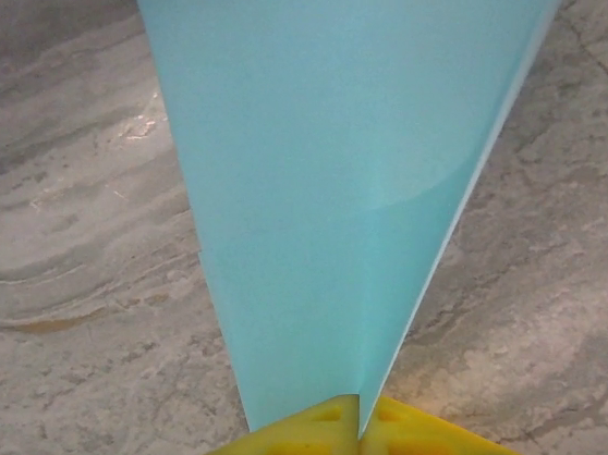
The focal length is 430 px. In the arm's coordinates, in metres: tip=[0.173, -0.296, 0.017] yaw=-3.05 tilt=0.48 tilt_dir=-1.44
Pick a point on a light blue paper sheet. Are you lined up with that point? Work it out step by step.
Light blue paper sheet: at (337, 122)
Spot straight below the gripper: (357, 414)
Error right in the image ≈ -0.004 m
Error up in the image ≈ 0.065 m
Image right, in the arm's axes = (cos(yaw), sin(yaw)) = (cos(-3.05), sin(-3.05)) = (-0.996, -0.091)
Image up, in the arm's axes = (-sin(yaw), cos(yaw)) = (0.091, -0.996)
Move = error right * image right + error up * image up = -0.004 * (-0.996, -0.091) + 0.065 * (0.091, -0.996) = (0.010, -0.064) m
Target = tip + move = (0.173, -0.296) + (0.010, -0.064) = (0.183, -0.360) m
Length of the move = sqrt(0.010^2 + (-0.064)^2) = 0.065 m
Lined up (within 0.02 m)? 0.065 >= 0.02, so no
